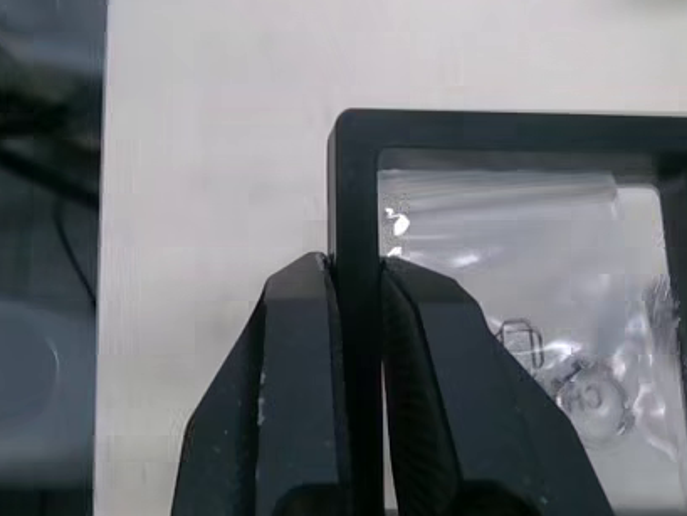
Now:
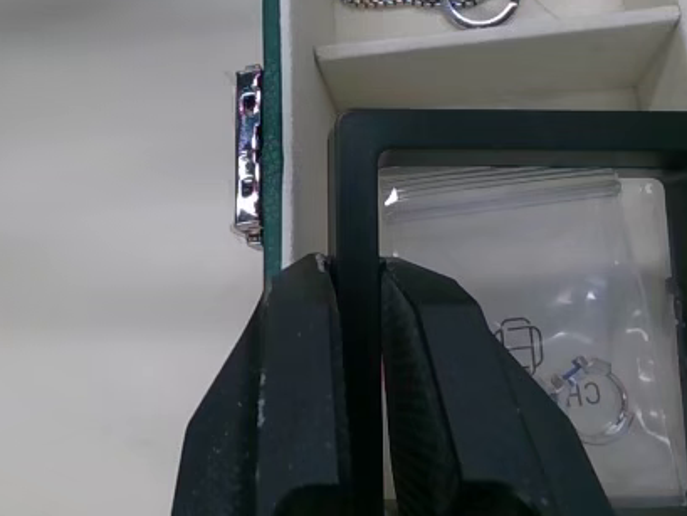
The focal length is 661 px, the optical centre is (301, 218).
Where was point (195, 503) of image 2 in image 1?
on the gripper
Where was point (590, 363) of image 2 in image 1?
moved
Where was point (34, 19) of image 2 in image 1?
out of view
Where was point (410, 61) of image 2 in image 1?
out of view
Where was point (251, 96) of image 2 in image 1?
out of view
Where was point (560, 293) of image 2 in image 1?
moved
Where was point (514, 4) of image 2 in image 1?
out of view
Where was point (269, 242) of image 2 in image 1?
out of view
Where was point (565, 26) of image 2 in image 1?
out of view
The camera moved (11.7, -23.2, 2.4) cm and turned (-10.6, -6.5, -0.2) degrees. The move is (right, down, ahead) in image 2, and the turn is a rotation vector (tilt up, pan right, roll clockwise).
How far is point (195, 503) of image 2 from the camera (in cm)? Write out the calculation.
In image 1: it moves with the camera, so can't triangulate
Depth ≈ 6.1 cm
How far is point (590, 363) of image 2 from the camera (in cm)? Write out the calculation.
In image 1: it moved, so can't triangulate
Depth ≈ 10.5 cm
